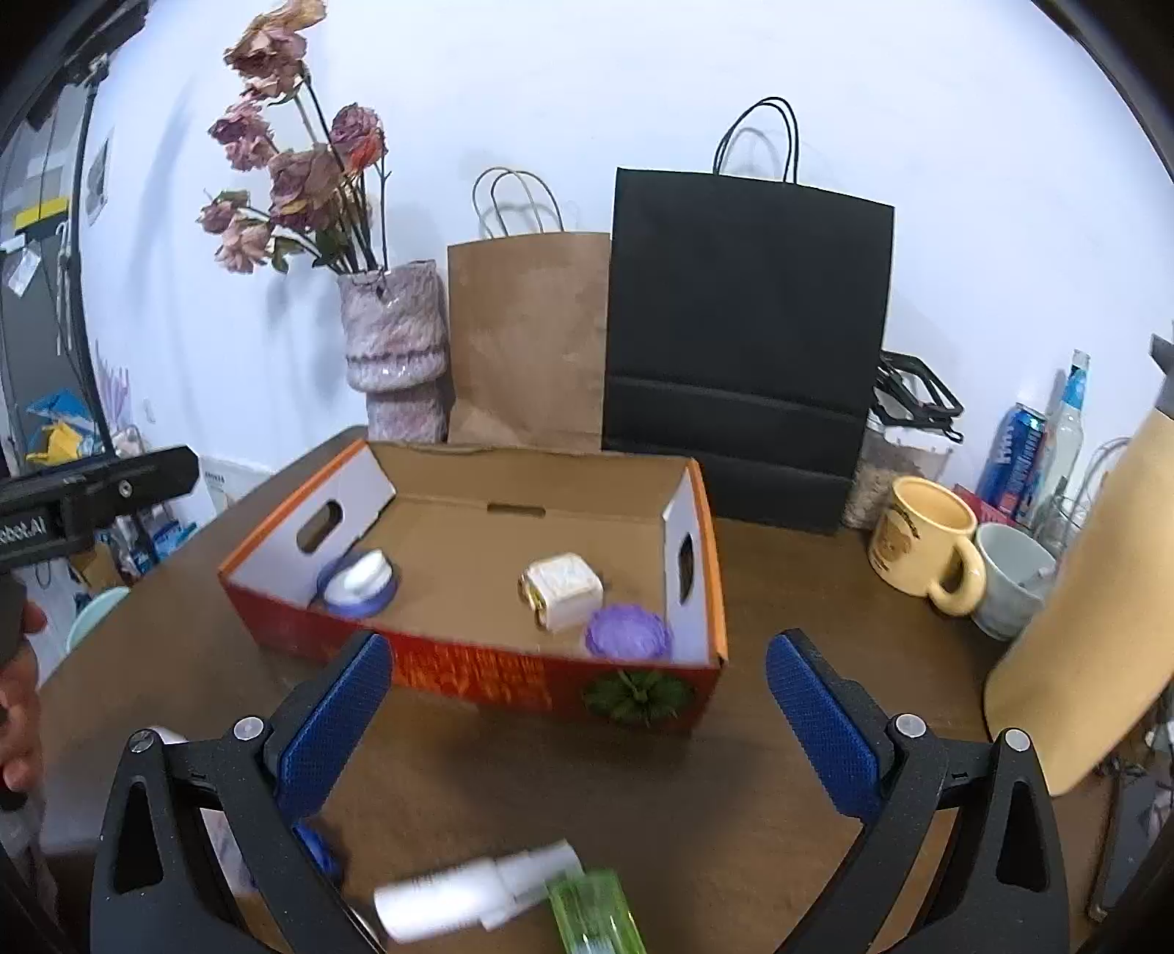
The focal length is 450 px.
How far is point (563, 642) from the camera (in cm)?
29.3
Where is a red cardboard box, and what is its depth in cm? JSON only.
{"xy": [462, 518], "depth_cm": 42.0}
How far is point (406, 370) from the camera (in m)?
0.471
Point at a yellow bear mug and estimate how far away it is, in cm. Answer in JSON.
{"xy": [923, 534], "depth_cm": 29.5}
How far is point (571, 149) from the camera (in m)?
0.387
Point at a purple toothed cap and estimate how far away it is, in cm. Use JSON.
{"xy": [625, 630], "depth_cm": 27.5}
